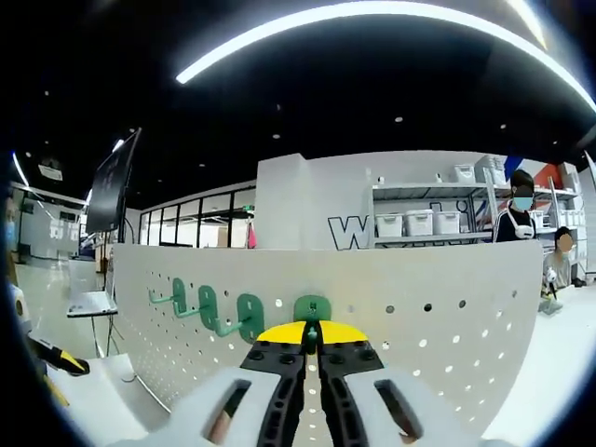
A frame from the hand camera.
The surface at (215,112) is how far from the camera?
(A) 0.66 m (B) 1.99 m (C) 1.15 m
(B) 1.99 m
If you measured straight from the surface at (343,155) to the white pegboard seen at (447,317) with a ruler, what would you get?
(A) 2.97 m (B) 1.81 m (C) 1.10 m
(A) 2.97 m
i need the depth for the white pegboard seen at (447,317)
(A) 0.07 m (B) 0.14 m (C) 0.05 m (D) 0.10 m
(D) 0.10 m
Along the viewing direction, how far away is the green hook seen at (313,308)?
(A) 0.19 m (B) 0.12 m
(B) 0.12 m
Is the surface at (296,161) less than 4.7 m away from where the picture was taken?
(A) No (B) Yes
(B) Yes
Tell me the distance from the camera to the surface at (273,172).
(A) 2.88 m (B) 1.90 m
(A) 2.88 m
I want to know how far the surface at (278,88) is from the camera.
(A) 1.76 m (B) 1.09 m (C) 2.83 m
(A) 1.76 m
